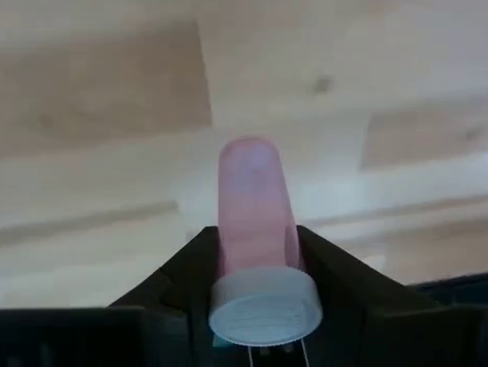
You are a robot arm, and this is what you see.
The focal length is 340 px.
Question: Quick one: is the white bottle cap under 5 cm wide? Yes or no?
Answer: yes

